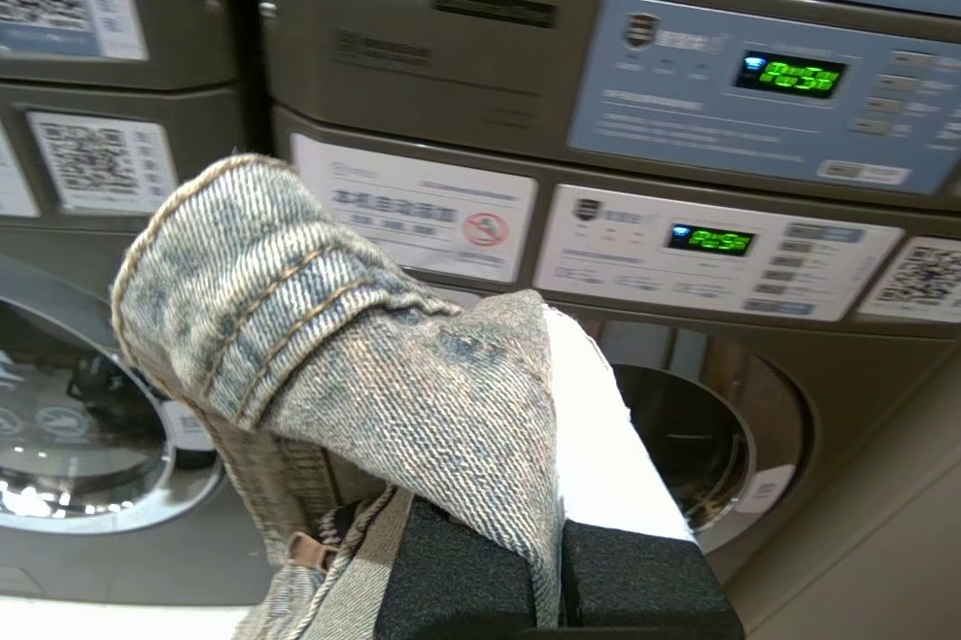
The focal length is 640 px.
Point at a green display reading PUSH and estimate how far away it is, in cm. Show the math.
Location: (776, 74)
Opposite edges: (739, 68), (839, 82)
Span in pixels = sqrt((839 - 739)^2 + (82 - 68)^2) = 101 px
True span ≈ 6.8 cm
Distance = focal length * true span / span in pixels = 640 * 6.8 / 101 = 43.1 cm
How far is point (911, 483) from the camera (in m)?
0.776
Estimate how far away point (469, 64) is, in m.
0.427
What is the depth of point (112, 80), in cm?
46.7
